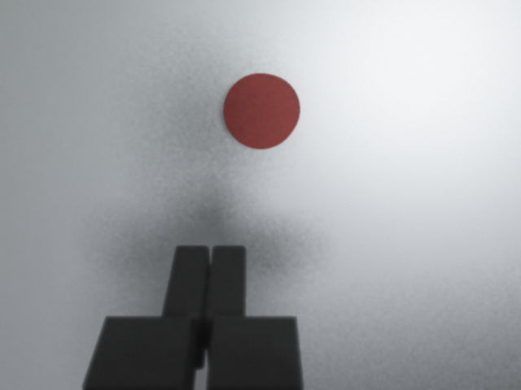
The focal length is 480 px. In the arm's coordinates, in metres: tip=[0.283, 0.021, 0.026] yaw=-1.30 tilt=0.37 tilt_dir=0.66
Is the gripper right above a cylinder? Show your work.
Cylinder: at (261, 110)
Where the gripper would land: (263, 187)
Error right in the image ≈ 0.001 m
Error up in the image ≈ 0.038 m
Image right, in the arm's axes = (cos(yaw), sin(yaw)) = (cos(-1.30), sin(-1.30)) = (0.267, -0.964)
Image up, in the arm's axes = (-sin(yaw), cos(yaw)) = (0.964, 0.267)
Move = error right × image right + error up × image up = 0.001 × (0.267, -0.964) + 0.038 × (0.964, 0.267) = (0.037, 0.009) m
New position = tip + move = (0.283, 0.021) + (0.037, 0.009) = (0.320, 0.030) m
Distance to move = √(0.037² + 0.009²) = 0.038 m
Lined up (within 0.02 m)? 0.038 ≥ 0.02, so no
